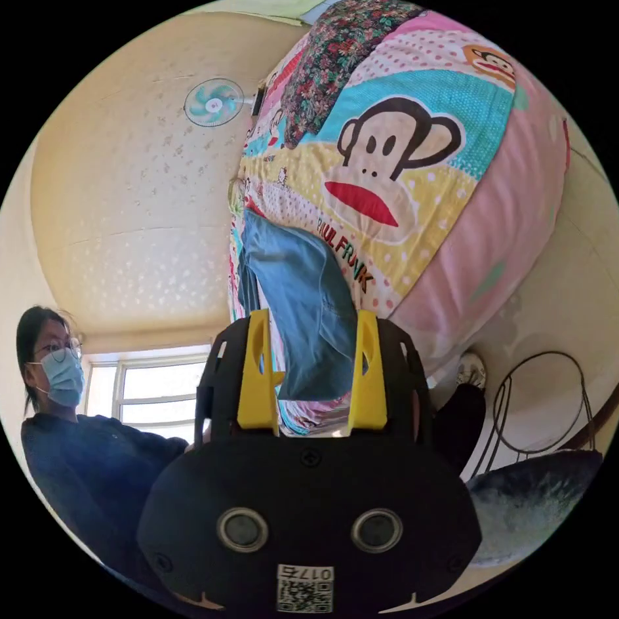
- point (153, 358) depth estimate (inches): 65
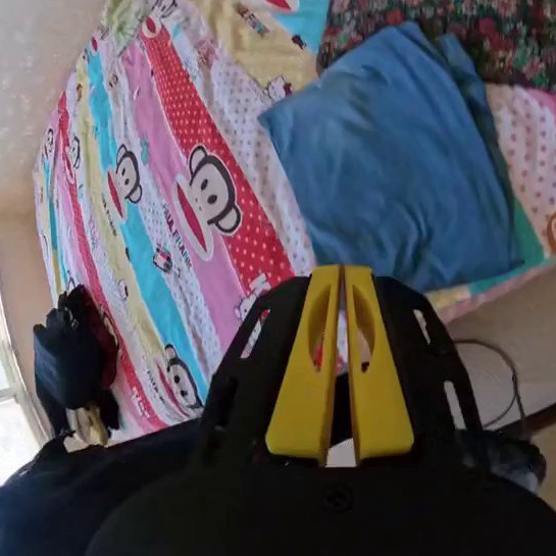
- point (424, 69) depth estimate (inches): 10
